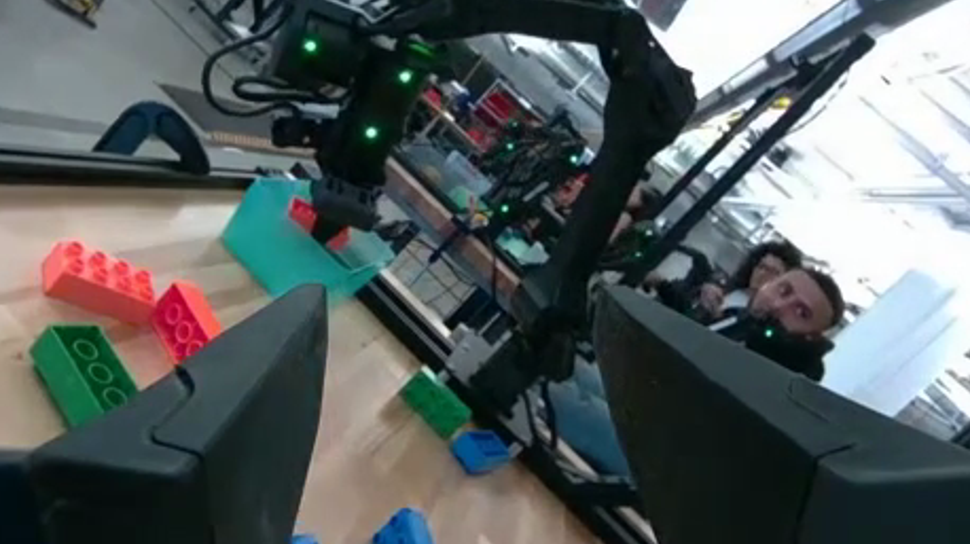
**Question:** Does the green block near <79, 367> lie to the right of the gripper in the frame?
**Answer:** No.

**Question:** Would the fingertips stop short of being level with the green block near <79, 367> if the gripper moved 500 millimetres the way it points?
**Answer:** No.

